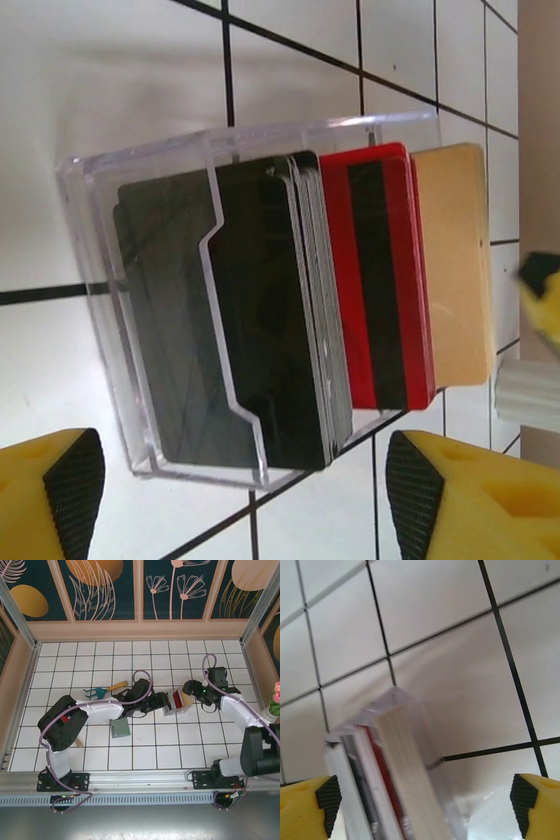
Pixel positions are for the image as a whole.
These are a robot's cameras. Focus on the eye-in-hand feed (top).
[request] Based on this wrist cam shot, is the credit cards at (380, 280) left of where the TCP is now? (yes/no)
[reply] no
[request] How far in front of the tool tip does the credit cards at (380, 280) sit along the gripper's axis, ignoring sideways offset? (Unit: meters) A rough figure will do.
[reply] 0.07 metres
